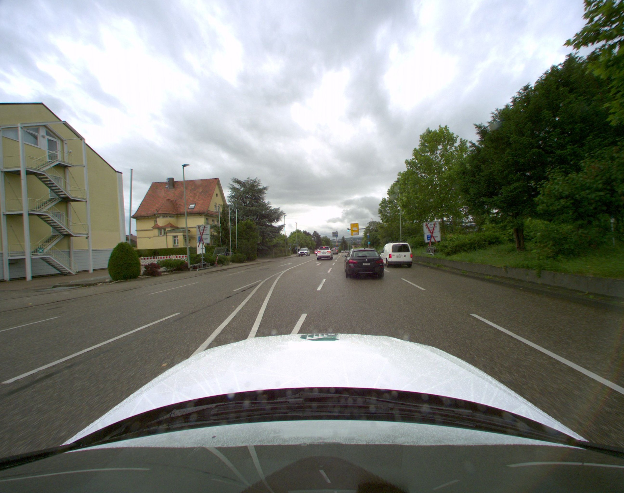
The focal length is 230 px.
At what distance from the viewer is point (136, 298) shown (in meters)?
8.36

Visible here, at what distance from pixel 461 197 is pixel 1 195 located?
31.2 metres

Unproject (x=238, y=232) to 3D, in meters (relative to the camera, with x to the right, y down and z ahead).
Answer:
(-10.86, -1.70, 32.41)

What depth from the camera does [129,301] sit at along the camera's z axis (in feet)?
25.8

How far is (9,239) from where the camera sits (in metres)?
17.5

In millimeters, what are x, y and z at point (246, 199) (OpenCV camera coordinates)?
(-12504, -8084, 41669)

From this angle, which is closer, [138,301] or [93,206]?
[138,301]

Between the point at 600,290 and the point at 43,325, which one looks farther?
the point at 600,290

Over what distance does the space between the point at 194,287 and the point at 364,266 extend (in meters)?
7.55

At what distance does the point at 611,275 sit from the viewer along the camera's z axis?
593 centimetres

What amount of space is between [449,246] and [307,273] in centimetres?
949

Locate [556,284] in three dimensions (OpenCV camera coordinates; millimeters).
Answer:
(7560, 1213, 7359)

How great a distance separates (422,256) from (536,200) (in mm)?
12468

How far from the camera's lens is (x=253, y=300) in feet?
22.7

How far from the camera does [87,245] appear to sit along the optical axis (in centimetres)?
2319

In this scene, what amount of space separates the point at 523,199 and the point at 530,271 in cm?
335

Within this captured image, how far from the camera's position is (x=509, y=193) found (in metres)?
9.50

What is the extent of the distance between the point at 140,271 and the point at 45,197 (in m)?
14.1

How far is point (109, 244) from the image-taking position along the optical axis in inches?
1006

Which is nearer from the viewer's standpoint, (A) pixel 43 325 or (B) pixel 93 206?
(A) pixel 43 325

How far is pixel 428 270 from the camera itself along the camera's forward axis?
48.0 ft

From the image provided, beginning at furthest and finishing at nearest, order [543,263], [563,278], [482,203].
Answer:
[482,203] → [543,263] → [563,278]

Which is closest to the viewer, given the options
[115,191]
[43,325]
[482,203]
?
[43,325]
